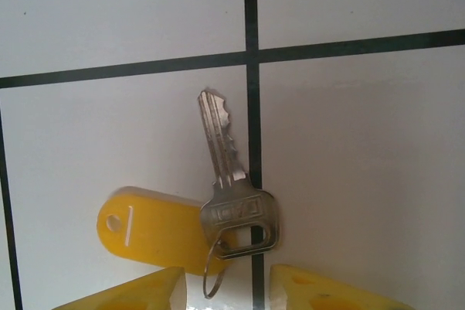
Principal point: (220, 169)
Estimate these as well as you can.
### What move, in centimetres along the camera axes (x right, y down, z forward), would bring the gripper's fingertips exactly to the yellow tag?
[-2.7, -1.3, 1.1]

### Give the keys's location relative to the fingertip point as (x, y, z) in centimetres; axes follow the camera with x right, y down, z forward.
[0.2, -2.8, 0.4]

